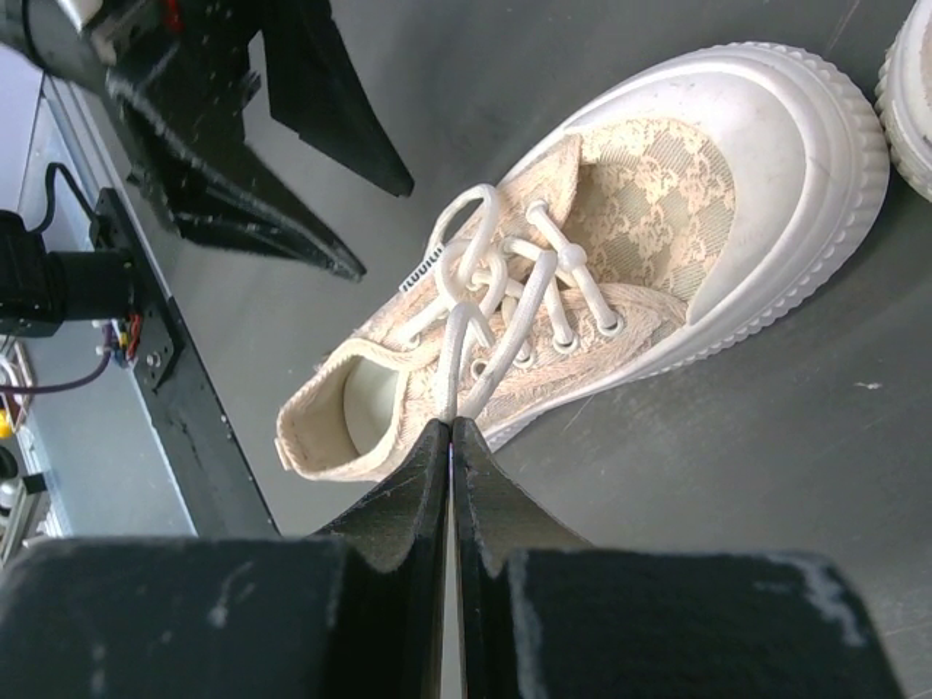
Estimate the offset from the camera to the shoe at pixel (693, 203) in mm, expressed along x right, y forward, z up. [69, 171, 46]
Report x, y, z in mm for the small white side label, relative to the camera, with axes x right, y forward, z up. [-24, 226, 26]
